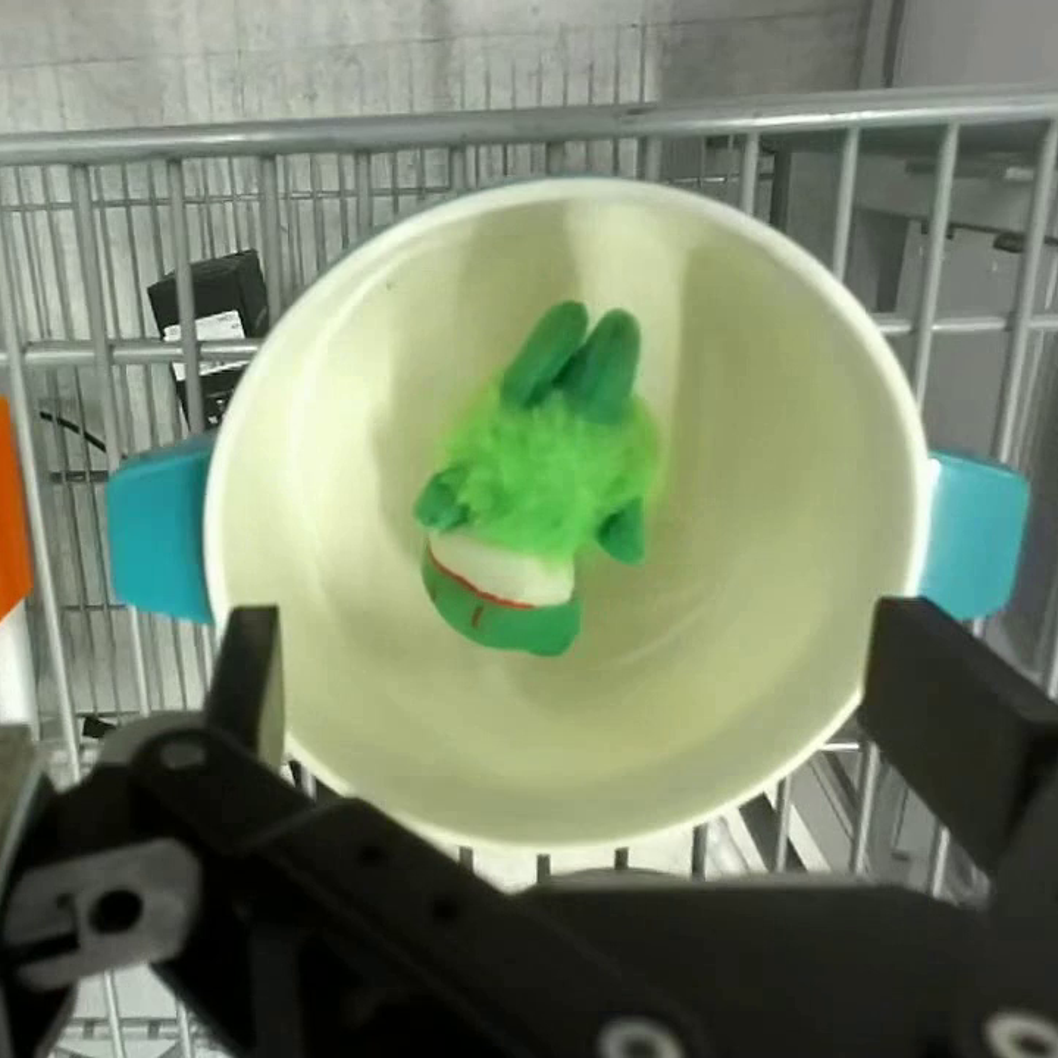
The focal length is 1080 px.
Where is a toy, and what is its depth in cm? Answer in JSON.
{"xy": [547, 485], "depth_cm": 21.4}
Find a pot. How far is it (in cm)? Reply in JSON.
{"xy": [623, 779], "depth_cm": 21.9}
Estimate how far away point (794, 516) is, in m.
0.217
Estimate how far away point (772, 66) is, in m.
0.913
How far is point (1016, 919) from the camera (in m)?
0.082
